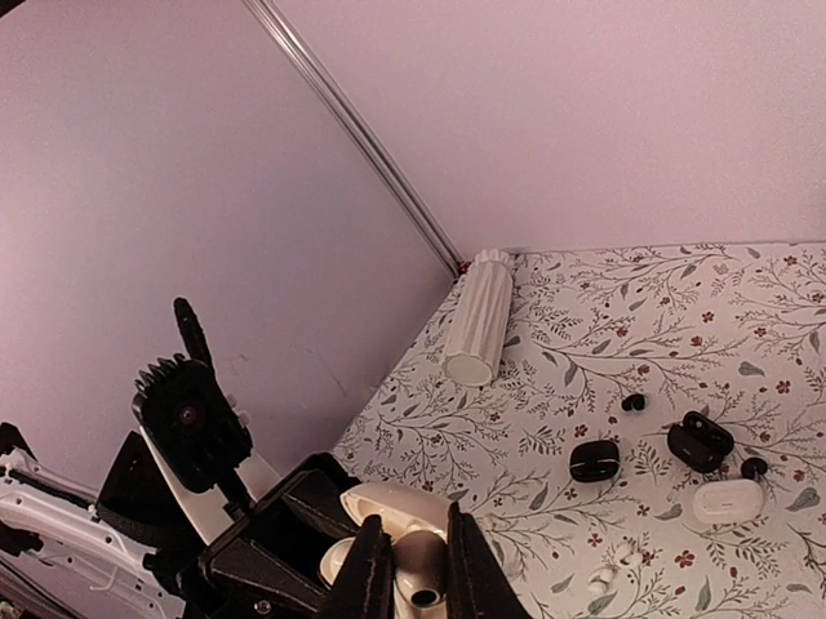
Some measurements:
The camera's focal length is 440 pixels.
- width (the ribbed white cylinder seen at (474, 341)): 0.07 m
- dist the ribbed white cylinder seen at (474, 341) to the white charging case seen at (729, 502): 0.38 m
- the ribbed white cylinder seen at (474, 341) depth (from camera): 0.59 m
